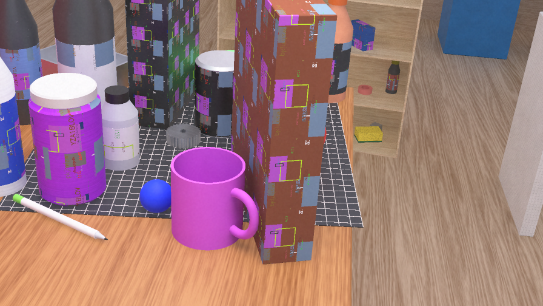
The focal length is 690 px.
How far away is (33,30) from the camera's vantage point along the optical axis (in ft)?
3.142

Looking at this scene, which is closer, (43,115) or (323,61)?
(323,61)

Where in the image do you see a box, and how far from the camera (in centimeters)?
[282,117], 66.9 centimeters

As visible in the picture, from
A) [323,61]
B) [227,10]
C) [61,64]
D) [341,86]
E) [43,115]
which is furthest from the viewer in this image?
[227,10]

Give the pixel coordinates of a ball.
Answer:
(156,196)

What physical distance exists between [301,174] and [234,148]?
0.649ft

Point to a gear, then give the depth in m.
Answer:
(183, 136), 0.969 m

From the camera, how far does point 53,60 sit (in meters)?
1.180

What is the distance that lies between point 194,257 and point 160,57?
1.072 feet

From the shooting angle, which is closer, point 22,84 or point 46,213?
point 46,213

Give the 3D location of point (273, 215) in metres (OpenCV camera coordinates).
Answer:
(0.002, 0.065, 0.723)

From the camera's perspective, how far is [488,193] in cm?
248.3

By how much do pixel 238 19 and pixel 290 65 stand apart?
192 mm

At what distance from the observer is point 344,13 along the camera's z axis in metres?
1.079

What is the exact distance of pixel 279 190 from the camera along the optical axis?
70.9 centimetres

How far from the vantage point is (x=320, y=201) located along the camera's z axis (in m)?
0.870

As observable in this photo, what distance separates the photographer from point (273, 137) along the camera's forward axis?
2.222 ft

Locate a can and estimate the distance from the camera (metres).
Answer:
[214,93], 0.963 metres

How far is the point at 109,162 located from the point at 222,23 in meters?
1.786

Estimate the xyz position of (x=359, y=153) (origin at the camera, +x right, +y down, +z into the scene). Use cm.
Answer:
(34.2, 0.1, 269.1)

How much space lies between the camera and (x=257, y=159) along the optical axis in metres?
0.746
